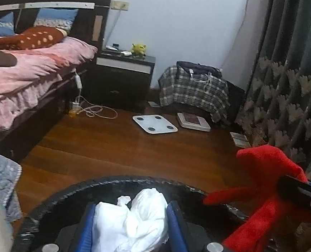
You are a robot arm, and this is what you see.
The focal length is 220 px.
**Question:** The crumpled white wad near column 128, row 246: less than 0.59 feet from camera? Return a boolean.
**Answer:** True

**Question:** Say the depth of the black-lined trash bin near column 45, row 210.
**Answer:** 0.8 feet.

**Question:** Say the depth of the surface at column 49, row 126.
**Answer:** 4.4 feet.

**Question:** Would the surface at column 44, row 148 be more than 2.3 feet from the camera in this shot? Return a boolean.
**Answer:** True

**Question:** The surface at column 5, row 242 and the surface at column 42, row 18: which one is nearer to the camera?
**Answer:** The surface at column 5, row 242.

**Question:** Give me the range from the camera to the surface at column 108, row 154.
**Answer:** 4.2 feet.

